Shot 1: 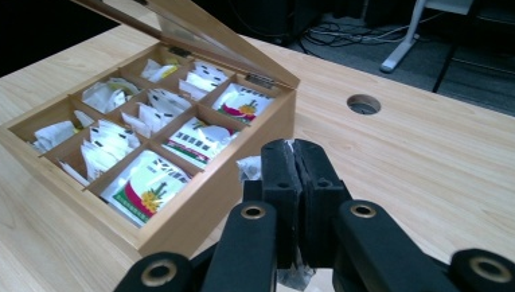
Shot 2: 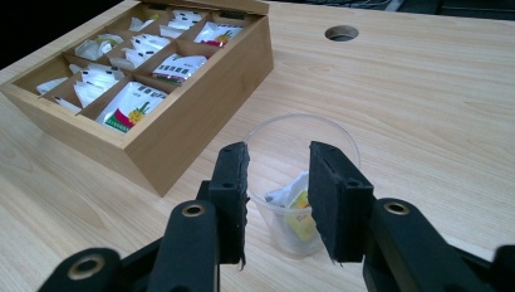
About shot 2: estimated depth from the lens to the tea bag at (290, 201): 0.198 m.
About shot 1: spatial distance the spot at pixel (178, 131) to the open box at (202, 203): 0.089 m.
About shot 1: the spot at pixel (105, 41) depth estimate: 0.594 m.
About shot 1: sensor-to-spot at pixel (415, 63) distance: 1.730 m.
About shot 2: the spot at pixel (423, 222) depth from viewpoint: 0.064 m.
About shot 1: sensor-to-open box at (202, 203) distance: 0.259 m.
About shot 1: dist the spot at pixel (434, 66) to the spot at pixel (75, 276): 1.972 m.
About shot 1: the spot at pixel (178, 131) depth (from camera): 0.306 m.
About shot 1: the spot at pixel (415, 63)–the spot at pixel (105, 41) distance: 1.720 m.
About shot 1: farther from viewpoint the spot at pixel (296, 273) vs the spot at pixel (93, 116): The spot at pixel (93, 116).
